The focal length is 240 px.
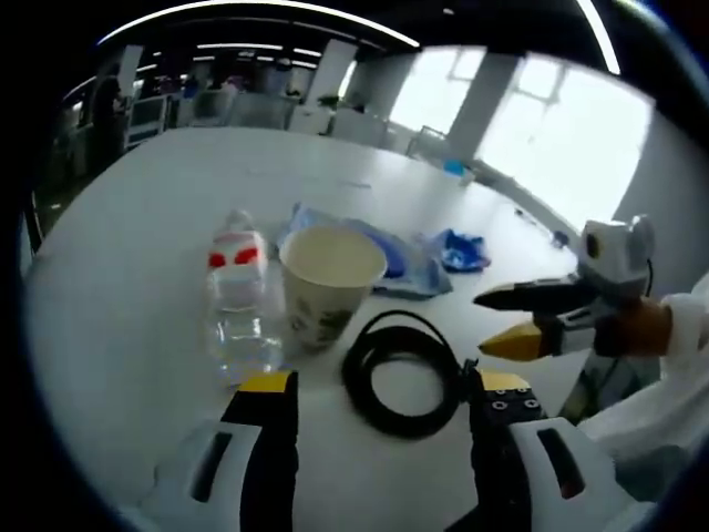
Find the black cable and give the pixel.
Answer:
[397,369]

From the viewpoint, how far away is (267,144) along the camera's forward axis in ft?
1.924

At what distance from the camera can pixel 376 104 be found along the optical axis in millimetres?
3950

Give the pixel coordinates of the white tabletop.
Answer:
[122, 287]

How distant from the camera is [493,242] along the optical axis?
1.847 feet

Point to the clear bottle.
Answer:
[239,304]

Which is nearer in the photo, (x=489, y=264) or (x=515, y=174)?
(x=489, y=264)

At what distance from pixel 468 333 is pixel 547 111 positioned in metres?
2.753

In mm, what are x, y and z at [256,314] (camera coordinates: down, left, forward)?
(27, 81, 142)

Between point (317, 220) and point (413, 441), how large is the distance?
281 mm

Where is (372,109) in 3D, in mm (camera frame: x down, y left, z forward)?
(-3403, 102, 4035)

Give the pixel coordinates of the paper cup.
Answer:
(327, 279)

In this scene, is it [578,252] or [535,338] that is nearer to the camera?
[535,338]

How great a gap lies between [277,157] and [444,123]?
3.179 m

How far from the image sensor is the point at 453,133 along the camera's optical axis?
2.602 meters

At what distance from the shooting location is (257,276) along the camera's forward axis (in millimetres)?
153

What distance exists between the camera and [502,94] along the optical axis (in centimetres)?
188.8

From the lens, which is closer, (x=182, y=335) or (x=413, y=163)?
(x=182, y=335)

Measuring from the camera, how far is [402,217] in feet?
1.484

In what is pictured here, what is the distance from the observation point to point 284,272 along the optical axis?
135mm

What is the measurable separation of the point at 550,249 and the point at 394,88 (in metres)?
4.331
